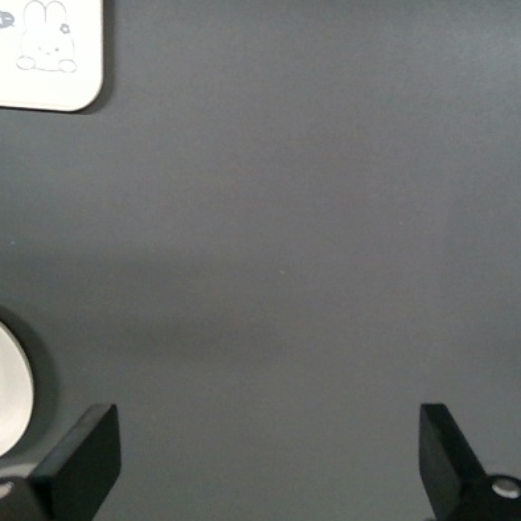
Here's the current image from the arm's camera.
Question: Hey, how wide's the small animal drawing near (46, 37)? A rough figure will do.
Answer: 5 centimetres

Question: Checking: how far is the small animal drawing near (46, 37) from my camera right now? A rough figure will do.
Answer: 48 centimetres

